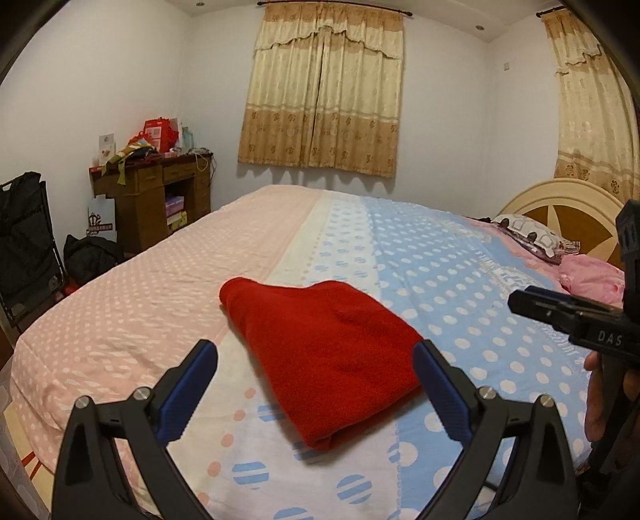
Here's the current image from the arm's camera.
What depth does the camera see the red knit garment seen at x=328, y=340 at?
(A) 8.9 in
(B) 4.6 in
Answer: A
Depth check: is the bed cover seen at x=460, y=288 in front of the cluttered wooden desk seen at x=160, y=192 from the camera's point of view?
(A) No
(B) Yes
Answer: B
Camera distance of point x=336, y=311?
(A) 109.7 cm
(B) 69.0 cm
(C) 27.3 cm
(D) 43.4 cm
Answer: C
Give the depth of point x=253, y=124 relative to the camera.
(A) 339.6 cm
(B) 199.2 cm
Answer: B
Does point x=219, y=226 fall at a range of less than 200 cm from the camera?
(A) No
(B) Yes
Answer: B
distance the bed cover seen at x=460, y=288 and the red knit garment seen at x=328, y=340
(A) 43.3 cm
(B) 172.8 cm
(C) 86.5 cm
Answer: A
